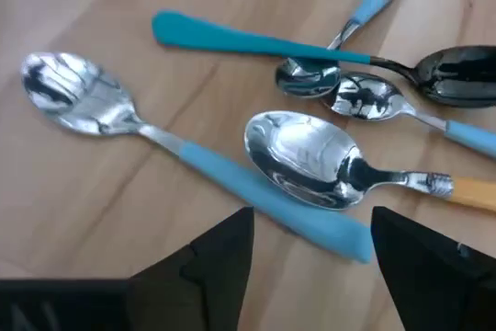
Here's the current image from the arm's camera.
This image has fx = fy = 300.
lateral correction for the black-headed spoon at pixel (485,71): right
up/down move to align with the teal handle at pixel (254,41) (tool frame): up by 62 mm
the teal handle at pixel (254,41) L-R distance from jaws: left by 25 mm
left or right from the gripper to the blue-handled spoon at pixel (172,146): left
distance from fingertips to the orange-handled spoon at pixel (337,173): 20 mm
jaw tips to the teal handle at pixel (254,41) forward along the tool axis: 66 mm
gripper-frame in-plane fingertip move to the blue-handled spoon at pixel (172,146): left by 57 mm; up by 20 mm
